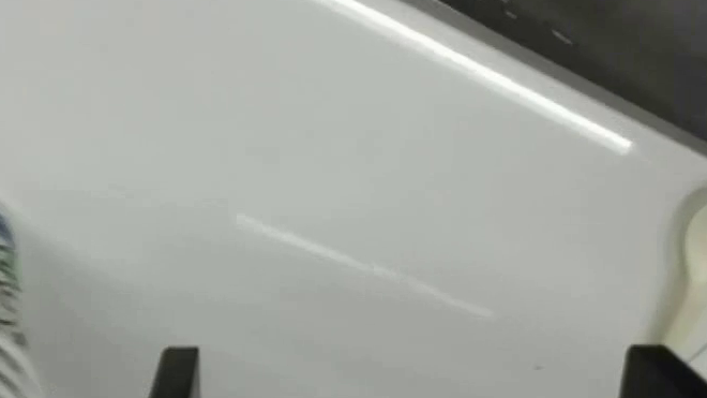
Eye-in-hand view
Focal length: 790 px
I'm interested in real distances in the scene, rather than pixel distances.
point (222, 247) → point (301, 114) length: 7.5 cm
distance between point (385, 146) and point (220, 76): 8.0 cm
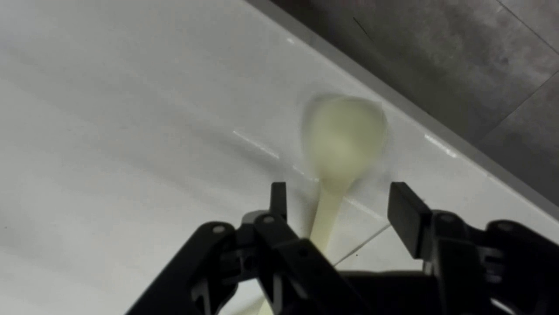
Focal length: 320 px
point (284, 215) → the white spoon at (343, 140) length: 6.1 cm
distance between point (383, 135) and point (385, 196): 4.3 cm
